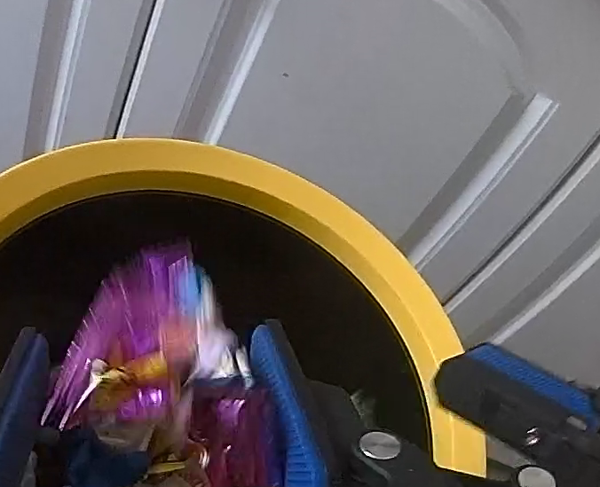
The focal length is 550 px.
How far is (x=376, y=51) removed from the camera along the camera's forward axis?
16.36 inches

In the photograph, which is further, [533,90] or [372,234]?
[533,90]

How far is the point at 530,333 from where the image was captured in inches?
23.57

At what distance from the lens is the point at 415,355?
28.8cm

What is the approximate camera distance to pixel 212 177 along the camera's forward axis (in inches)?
11.29

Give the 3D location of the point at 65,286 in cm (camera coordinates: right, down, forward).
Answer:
(-12.7, 2.4, 27.7)

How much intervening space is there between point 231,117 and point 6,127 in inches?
10.30

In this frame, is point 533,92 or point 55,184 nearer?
point 55,184

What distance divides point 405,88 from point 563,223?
21.2 centimetres

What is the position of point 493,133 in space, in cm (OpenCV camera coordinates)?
(17.2, -9.0, 44.6)

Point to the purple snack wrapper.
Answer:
[146, 349]

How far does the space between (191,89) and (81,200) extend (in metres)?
0.244

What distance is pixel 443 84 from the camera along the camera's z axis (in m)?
0.425

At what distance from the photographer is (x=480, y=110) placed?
434 mm

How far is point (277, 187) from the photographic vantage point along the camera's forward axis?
30.0cm

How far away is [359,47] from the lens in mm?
416

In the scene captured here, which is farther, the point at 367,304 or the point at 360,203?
the point at 360,203

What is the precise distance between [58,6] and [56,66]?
0.066 metres
